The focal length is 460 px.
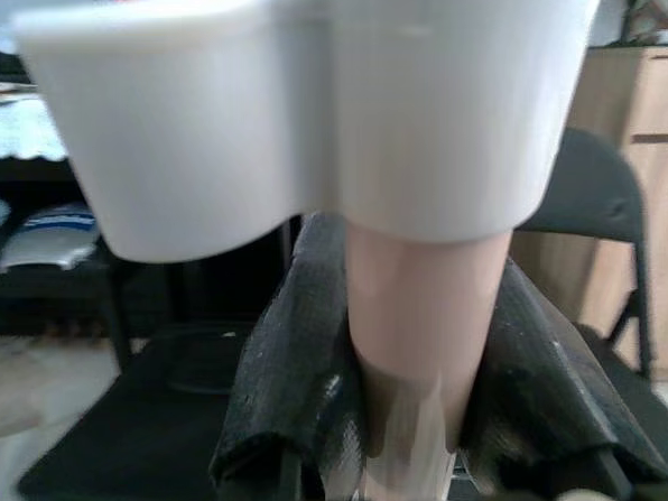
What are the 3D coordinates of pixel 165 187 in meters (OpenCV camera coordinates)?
(-0.023, -0.009, 0.062)

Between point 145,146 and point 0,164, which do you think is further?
point 0,164

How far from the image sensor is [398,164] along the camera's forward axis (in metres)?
0.06

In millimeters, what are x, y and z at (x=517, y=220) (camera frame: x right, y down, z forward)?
(26, -4, 63)

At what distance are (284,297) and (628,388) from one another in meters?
0.79

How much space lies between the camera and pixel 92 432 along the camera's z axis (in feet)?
2.66

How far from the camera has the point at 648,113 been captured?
0.89 m

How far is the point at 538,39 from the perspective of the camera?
0.05 m

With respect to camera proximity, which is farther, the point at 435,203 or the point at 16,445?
the point at 16,445

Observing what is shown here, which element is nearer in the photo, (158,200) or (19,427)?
(158,200)

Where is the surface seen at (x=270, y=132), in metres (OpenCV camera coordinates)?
(-0.009, -0.016, 0.063)

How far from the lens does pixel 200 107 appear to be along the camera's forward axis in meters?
0.06

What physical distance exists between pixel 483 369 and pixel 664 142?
108.5cm

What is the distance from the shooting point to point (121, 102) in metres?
0.06

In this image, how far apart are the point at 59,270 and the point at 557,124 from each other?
997mm

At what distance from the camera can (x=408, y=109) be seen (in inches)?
2.21

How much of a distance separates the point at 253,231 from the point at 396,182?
0.072ft

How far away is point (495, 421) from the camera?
0.200ft

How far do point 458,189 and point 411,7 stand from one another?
23 mm

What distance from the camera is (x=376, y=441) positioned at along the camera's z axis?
0.07 m

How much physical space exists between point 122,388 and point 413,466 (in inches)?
37.14
